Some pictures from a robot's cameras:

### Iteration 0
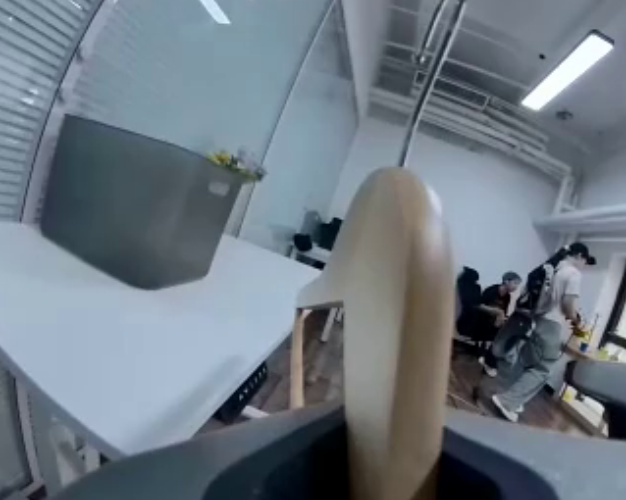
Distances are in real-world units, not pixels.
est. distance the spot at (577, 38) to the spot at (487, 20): 0.9 metres

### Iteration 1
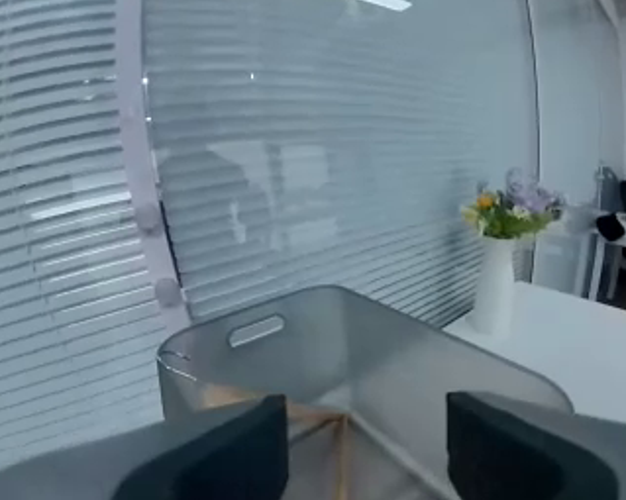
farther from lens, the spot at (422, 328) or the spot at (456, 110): the spot at (456, 110)
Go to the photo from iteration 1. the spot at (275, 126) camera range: 0.4 metres
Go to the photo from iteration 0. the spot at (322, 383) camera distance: 1.9 metres
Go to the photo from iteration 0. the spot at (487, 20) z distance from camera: 2.1 metres
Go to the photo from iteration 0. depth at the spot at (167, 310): 0.4 metres
